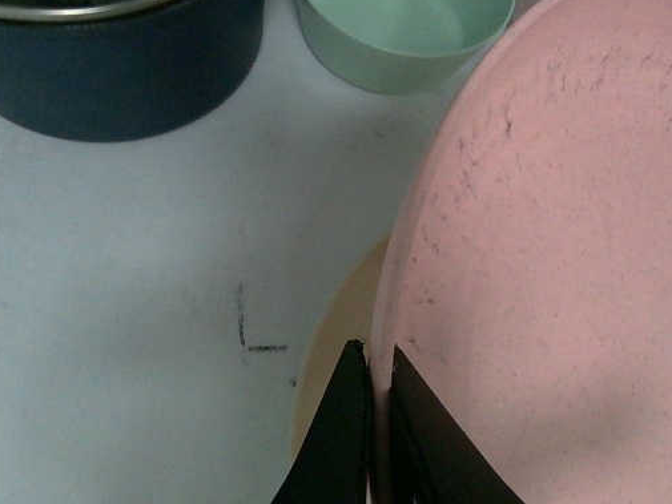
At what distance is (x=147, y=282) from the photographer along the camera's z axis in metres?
0.23

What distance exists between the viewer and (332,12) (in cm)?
30.5

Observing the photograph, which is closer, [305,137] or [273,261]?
[273,261]

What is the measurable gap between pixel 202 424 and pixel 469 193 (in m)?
0.15

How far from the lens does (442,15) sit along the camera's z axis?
12.33 inches

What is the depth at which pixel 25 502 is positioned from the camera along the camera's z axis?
191mm

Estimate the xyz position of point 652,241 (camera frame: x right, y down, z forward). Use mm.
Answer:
(91, -3, 155)

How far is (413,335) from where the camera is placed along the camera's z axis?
11.5cm

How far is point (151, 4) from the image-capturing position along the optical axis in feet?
0.59

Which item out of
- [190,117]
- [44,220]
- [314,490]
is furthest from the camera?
[190,117]

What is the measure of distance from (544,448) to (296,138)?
0.19m

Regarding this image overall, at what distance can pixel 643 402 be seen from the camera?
14.4cm

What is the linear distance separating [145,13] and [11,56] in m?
0.05

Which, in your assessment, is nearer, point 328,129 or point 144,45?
point 144,45

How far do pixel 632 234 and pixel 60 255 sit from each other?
8.60 inches

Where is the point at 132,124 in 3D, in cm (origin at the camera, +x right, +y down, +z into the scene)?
(-9.5, -5.9, 24.1)

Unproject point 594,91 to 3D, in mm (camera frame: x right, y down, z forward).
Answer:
(72, -45, 148)

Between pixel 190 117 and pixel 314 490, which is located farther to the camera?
pixel 190 117

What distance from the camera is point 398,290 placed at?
89 mm

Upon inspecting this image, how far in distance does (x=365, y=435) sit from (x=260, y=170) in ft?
0.67

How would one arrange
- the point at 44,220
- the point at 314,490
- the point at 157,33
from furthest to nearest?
the point at 44,220, the point at 157,33, the point at 314,490

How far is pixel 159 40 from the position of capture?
0.20 metres

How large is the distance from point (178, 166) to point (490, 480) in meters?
0.22
